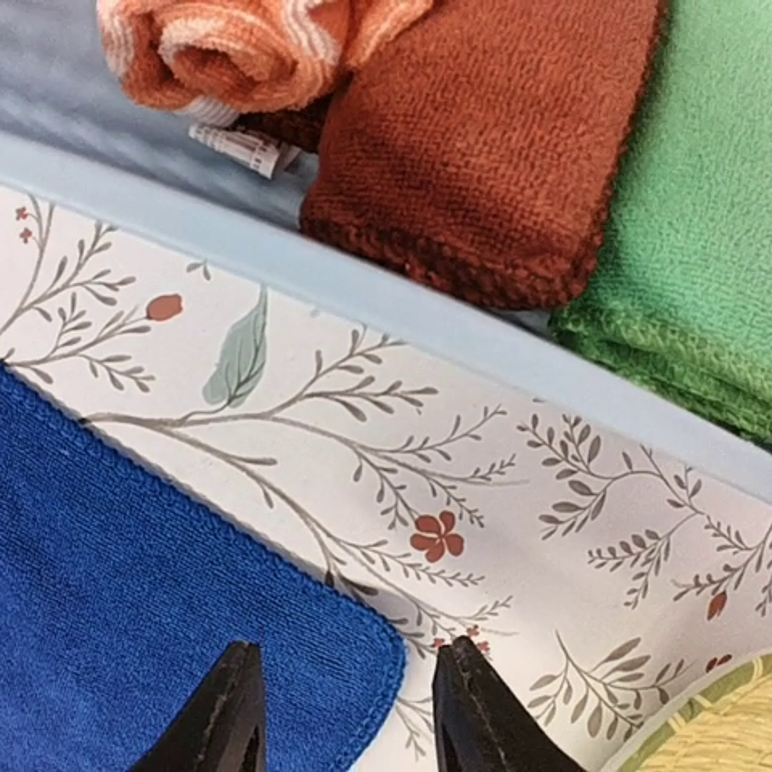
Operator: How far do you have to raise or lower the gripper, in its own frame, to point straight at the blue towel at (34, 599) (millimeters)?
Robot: 26 millimeters down
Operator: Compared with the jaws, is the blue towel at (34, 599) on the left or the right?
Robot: left
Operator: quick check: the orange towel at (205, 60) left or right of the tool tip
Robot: left
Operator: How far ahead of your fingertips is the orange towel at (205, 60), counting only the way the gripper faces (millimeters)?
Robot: about 55 millimeters
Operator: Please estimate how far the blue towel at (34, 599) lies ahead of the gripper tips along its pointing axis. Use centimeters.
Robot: about 3 centimeters
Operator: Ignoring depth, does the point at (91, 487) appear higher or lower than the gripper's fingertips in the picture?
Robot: higher
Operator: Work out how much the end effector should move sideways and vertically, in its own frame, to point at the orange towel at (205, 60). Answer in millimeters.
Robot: 30 millimeters to the left, 106 millimeters up
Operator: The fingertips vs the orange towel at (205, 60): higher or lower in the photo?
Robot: lower
